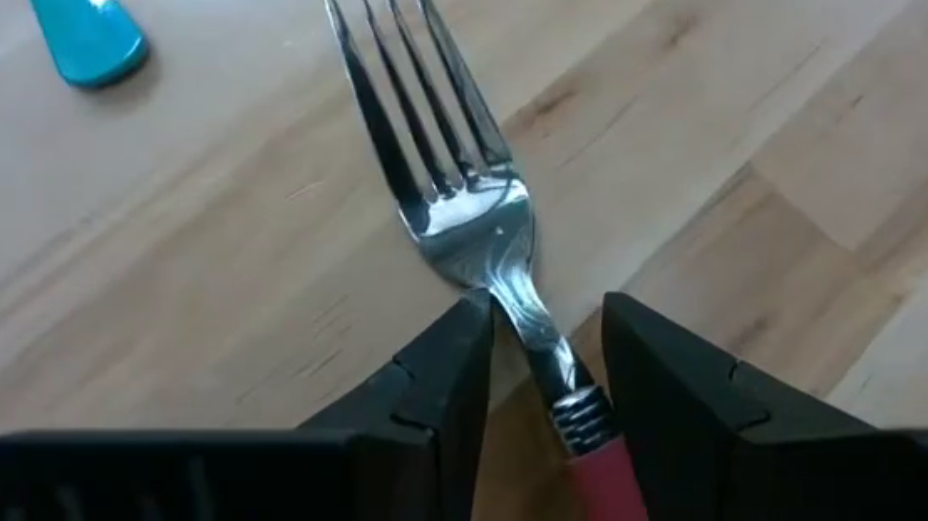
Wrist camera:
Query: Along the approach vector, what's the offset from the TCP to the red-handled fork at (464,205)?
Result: 7 mm.
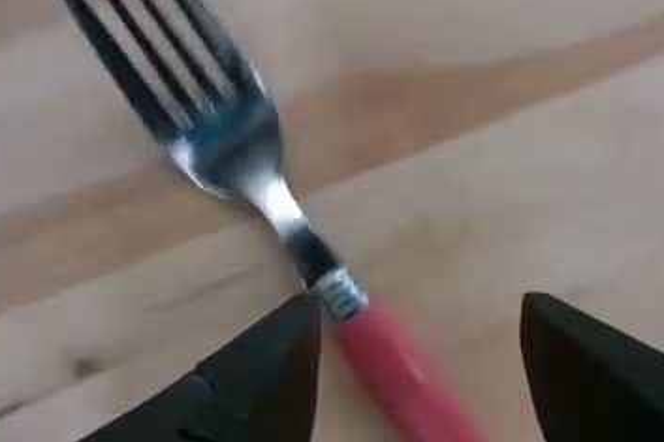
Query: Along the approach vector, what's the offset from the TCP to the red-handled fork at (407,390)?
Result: 18 mm.
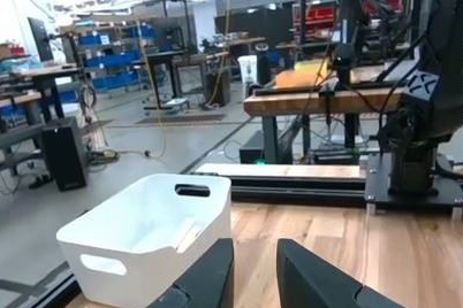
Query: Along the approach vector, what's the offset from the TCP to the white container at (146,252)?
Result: 210 mm.
